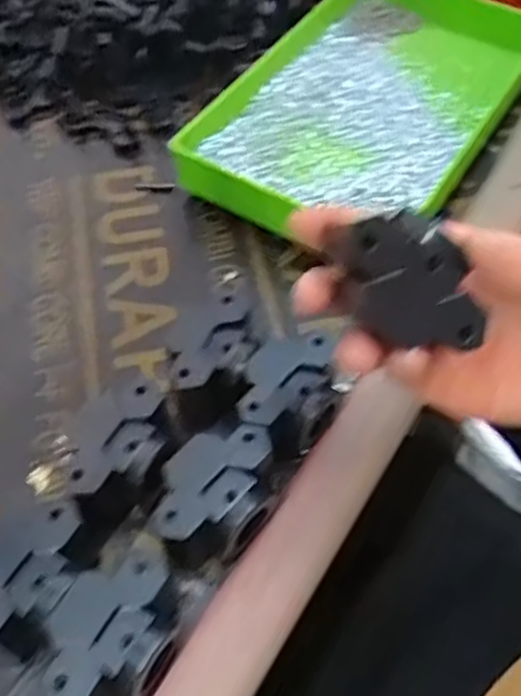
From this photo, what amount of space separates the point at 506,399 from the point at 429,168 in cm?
19.4

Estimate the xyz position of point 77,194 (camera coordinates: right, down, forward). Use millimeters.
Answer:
(-112, -95, 428)

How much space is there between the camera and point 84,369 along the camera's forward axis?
1.173 ft

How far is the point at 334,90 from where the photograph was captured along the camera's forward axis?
44.7cm

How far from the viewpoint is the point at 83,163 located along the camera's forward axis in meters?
0.482

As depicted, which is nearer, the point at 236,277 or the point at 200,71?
the point at 236,277

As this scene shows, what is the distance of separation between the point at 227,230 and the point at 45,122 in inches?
6.33

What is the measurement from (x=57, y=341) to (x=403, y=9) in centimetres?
33.7

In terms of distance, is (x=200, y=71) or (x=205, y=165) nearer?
(x=205, y=165)

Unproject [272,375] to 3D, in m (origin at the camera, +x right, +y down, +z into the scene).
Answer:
(0.005, 0.012, 0.312)

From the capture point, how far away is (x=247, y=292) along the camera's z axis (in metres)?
0.382

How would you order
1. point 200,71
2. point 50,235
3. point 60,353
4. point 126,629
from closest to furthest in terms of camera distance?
1. point 126,629
2. point 60,353
3. point 50,235
4. point 200,71

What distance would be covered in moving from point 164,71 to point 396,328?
0.339 m

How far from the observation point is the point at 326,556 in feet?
0.963

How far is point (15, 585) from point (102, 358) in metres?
0.127

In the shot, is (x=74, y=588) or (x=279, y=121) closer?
(x=74, y=588)

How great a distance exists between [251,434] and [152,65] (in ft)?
1.025

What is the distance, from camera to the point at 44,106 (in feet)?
1.556

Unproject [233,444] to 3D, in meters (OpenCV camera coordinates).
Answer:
(-0.011, 0.040, 0.290)

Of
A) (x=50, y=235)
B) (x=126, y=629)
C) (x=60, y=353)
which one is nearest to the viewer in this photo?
(x=126, y=629)

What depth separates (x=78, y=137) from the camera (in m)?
0.458

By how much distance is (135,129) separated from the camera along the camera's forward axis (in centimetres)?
46.2

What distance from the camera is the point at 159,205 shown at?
0.430 m
